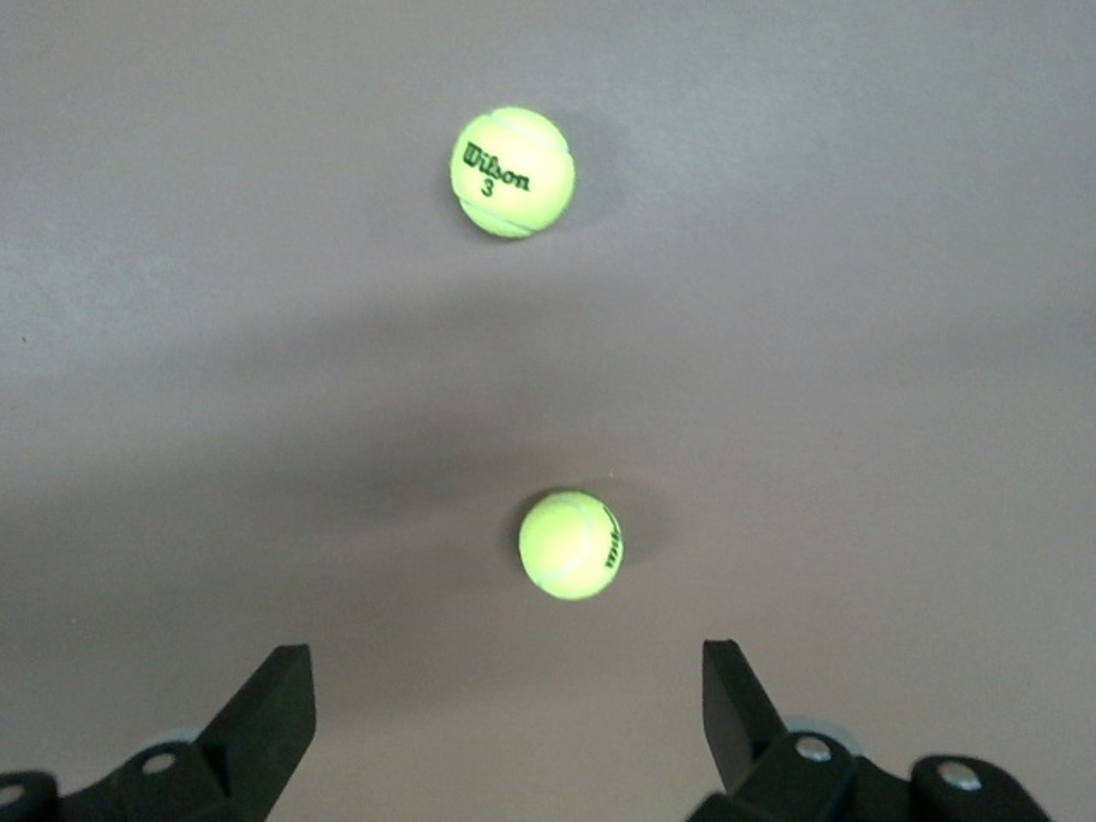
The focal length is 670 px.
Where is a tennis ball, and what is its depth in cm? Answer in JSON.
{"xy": [511, 166], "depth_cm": 34.3}
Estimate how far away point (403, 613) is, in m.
0.487
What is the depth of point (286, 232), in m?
0.411
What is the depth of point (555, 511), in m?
0.421
